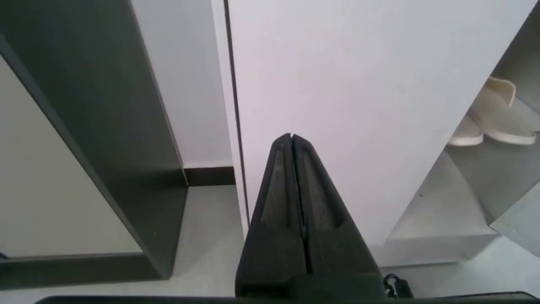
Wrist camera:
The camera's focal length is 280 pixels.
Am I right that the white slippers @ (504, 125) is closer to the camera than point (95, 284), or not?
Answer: yep
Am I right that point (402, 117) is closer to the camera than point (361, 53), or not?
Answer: nope
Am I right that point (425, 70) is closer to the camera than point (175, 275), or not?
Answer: yep
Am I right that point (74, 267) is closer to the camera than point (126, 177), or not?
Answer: nope
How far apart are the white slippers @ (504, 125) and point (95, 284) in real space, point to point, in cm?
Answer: ~92 cm
